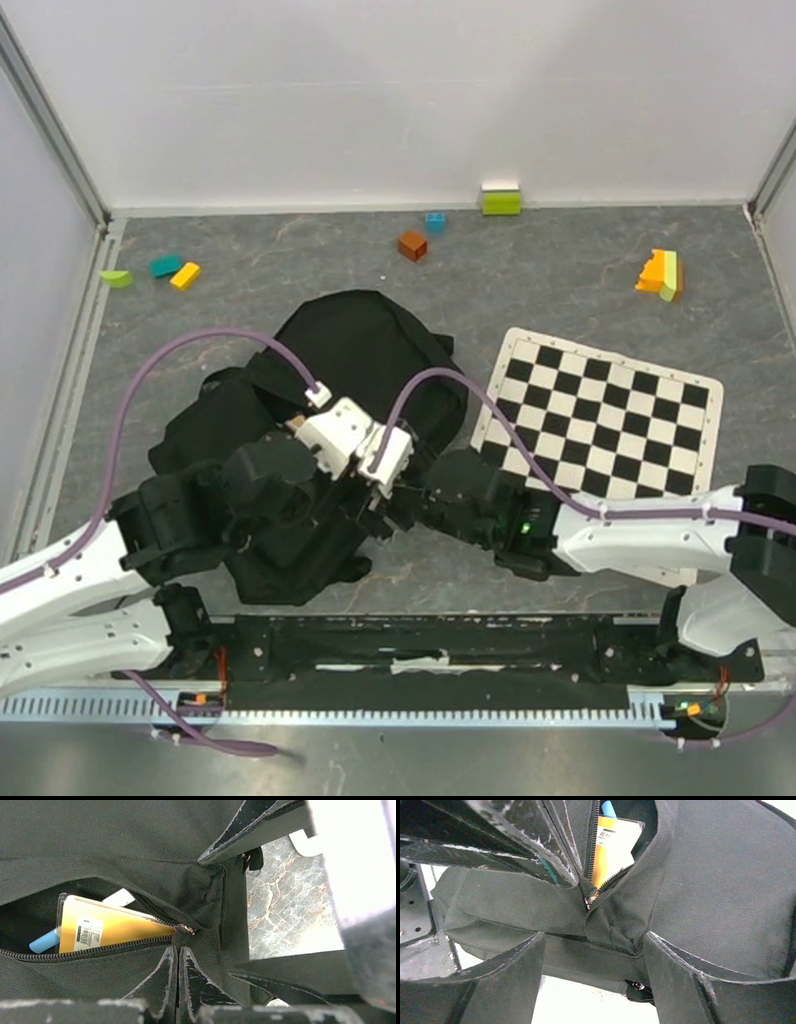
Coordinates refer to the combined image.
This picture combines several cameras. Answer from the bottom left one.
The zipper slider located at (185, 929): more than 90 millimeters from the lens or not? Yes.
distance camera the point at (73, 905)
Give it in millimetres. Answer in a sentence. The distance between the lens and the point at (73, 905) is 194 millimeters.
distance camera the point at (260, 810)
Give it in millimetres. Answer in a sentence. Looking through the camera, the point at (260, 810) is about 118 millimeters away.
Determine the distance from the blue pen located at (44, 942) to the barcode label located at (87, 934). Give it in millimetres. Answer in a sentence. The distance from the blue pen located at (44, 942) to the barcode label located at (87, 934) is 42 millimeters.
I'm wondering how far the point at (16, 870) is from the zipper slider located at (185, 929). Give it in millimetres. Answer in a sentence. The point at (16, 870) lies at a distance from the zipper slider located at (185, 929) of about 136 millimeters.
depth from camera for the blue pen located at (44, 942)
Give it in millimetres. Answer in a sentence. Relative to the camera, the blue pen located at (44, 942) sits at a depth of 206 millimeters.
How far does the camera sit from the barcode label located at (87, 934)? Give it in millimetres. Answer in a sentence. The estimated depth of the barcode label located at (87, 934) from the camera is 198 millimeters.
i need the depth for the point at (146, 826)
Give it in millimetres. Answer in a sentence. Relative to the camera, the point at (146, 826) sits at a depth of 214 millimeters.
